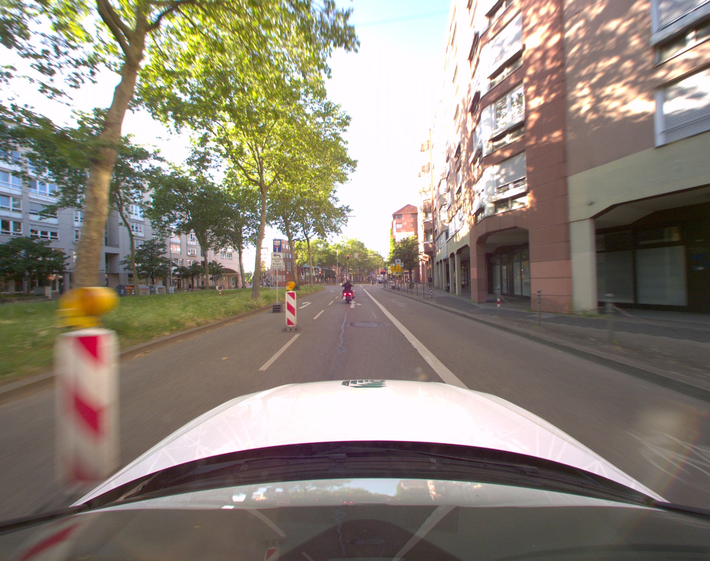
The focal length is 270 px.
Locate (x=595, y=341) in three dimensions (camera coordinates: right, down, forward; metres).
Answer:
(5.12, 1.34, 5.79)

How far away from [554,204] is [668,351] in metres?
6.08

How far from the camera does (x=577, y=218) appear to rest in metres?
8.83

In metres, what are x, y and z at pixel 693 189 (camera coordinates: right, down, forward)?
(8.43, -2.22, 6.70)

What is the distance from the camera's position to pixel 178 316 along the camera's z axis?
8512 millimetres

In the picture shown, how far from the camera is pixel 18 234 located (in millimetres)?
30820

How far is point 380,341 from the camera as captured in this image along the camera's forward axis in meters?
6.67

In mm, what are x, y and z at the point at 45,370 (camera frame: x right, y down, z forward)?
(-4993, 1428, 4212)

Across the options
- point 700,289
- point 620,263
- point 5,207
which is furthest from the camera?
point 5,207

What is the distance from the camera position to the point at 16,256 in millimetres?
27837

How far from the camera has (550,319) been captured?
845cm

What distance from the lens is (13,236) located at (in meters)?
30.3

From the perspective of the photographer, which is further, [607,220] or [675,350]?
[607,220]

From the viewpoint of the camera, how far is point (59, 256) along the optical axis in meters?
28.5

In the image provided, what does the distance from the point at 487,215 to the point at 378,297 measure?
13947 millimetres

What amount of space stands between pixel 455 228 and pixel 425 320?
1318 centimetres

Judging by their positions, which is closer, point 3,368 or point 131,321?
point 3,368

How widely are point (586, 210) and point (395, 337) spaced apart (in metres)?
7.54

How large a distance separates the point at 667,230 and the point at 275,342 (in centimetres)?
1505

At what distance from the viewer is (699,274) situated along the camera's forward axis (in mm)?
8205

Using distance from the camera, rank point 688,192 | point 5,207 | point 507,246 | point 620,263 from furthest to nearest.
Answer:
point 5,207, point 507,246, point 620,263, point 688,192

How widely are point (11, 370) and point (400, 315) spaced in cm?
1040

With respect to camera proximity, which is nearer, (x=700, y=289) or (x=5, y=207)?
(x=700, y=289)
